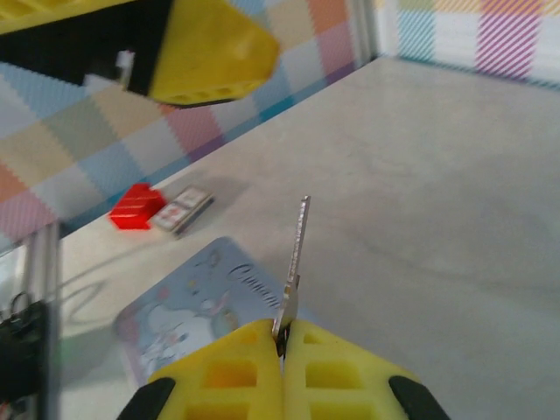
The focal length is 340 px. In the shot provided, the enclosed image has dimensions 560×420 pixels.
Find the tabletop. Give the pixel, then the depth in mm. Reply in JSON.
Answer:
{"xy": [455, 175], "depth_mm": 403}

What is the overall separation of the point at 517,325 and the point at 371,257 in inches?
5.26

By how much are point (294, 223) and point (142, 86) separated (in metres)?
0.292

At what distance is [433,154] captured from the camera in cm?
44.0

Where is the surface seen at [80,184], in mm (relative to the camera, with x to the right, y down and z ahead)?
(-356, -50, 623)

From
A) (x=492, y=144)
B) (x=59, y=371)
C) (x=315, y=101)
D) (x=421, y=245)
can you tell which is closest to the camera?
(x=421, y=245)

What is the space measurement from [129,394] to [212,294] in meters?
0.145

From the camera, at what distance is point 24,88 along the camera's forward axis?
51.8 centimetres

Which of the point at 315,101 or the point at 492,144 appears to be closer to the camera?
the point at 492,144

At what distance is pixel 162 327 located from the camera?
278 millimetres

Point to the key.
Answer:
(296,254)

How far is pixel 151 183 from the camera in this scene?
685mm

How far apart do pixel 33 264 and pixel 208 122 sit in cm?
39.0

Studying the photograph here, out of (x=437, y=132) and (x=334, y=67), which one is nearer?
(x=437, y=132)

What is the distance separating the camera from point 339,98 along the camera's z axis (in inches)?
24.87

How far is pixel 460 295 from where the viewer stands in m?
0.298

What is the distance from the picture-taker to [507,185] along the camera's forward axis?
36.8cm

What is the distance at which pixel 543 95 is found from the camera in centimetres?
45.6

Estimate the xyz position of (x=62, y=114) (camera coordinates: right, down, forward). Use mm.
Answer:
(-349, -159, 557)
